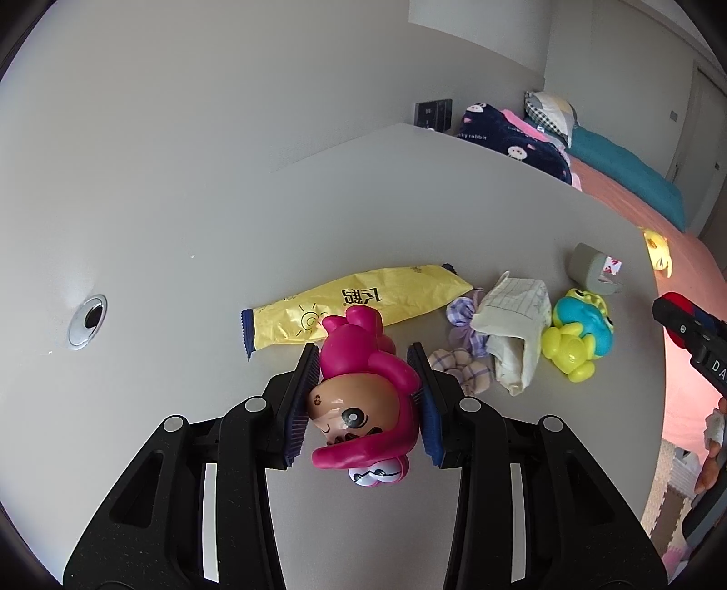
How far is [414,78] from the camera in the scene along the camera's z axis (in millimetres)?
426

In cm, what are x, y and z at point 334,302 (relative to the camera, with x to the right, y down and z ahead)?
(-1.7, 0.7, 15.9)

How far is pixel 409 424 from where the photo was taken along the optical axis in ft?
0.268

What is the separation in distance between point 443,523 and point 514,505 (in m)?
0.041

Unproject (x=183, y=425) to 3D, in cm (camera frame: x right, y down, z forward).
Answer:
(-5.3, 4.0, 6.2)

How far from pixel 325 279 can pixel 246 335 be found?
70 mm

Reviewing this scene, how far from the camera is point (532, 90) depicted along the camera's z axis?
1350mm

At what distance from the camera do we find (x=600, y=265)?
154 millimetres

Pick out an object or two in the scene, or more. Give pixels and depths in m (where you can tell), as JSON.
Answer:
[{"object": "metal grommet", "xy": [87, 321]}, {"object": "grey table", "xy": [317, 204], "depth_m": 0.270}, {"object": "checked purple cloth scrap", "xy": [461, 363], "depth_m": 0.145}, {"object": "yellow snack wrapper", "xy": [358, 301]}, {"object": "folded lined paper", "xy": [515, 331], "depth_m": 0.131}]

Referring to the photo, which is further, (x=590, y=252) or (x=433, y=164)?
(x=433, y=164)

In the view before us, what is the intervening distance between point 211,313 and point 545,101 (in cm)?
201.8

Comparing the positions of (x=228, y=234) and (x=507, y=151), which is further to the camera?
(x=507, y=151)

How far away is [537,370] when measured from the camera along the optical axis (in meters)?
0.153

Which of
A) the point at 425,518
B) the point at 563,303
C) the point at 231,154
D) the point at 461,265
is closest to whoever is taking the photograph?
the point at 425,518

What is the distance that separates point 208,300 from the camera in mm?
189

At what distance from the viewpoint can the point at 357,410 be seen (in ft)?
0.261

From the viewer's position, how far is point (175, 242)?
9.24 inches

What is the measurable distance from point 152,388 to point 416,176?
1.101ft
